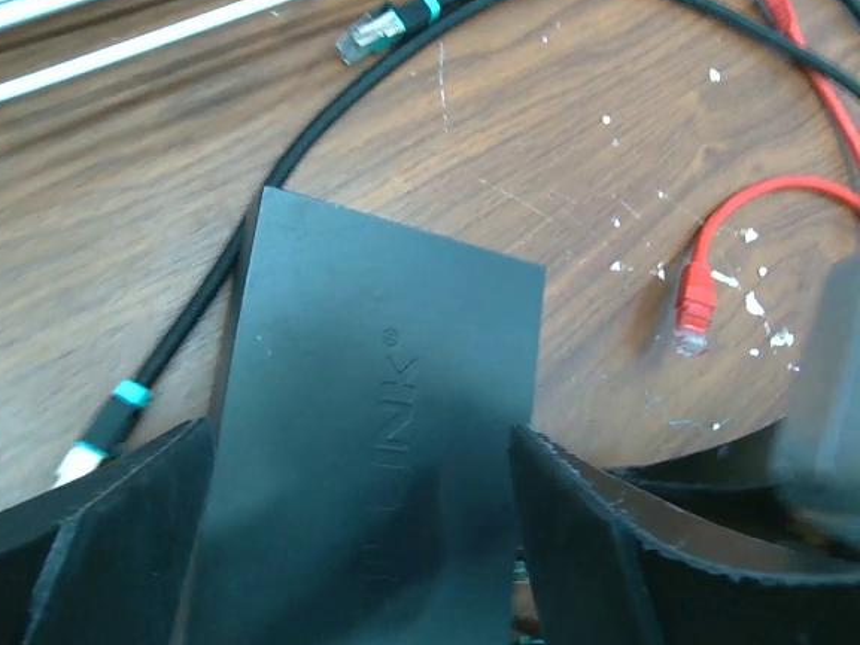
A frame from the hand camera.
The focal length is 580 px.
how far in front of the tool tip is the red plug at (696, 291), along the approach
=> 0.093m.
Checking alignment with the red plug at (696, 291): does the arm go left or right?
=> Right.
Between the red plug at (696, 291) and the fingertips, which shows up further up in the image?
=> The red plug at (696, 291).
